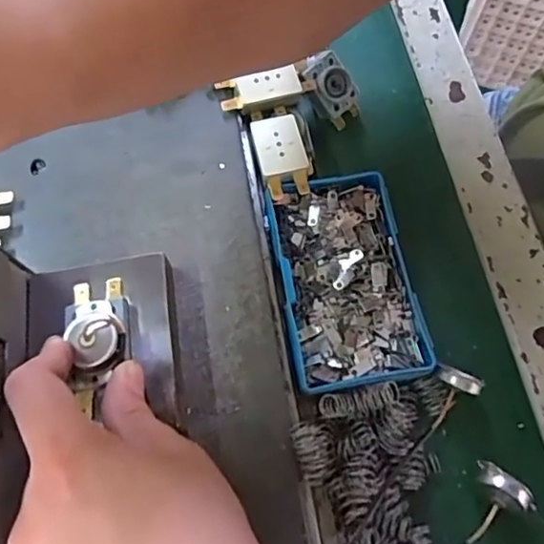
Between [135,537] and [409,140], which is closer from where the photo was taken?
[135,537]

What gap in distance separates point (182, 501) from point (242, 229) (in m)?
0.156

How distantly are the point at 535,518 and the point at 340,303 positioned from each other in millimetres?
136

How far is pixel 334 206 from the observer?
0.344 m

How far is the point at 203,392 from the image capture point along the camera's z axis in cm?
30.5

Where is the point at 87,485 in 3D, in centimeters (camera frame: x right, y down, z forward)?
(-5.8, 6.4, 20.6)

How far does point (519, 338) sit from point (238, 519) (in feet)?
0.667

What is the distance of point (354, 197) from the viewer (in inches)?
13.61

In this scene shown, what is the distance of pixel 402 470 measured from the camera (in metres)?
0.307

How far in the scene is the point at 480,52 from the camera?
109.8cm

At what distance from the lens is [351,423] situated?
0.317 meters

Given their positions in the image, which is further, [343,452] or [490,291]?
[490,291]

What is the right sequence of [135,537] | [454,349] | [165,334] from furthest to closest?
[454,349] > [165,334] > [135,537]

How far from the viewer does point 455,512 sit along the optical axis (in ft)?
1.035

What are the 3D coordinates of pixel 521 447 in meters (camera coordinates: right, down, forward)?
(0.129, 0.085, 0.325)

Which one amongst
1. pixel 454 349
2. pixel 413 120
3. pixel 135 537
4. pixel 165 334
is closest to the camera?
pixel 135 537

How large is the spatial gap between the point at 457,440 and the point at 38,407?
0.692ft

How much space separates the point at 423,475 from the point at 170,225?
0.587 ft

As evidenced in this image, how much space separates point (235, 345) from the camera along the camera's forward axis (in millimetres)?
309

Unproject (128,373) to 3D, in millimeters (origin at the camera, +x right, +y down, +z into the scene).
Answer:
(-61, 40, 266)

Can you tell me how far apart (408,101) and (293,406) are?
21.8 cm

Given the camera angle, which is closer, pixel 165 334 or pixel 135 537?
pixel 135 537

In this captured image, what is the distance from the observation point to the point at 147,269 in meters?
0.297
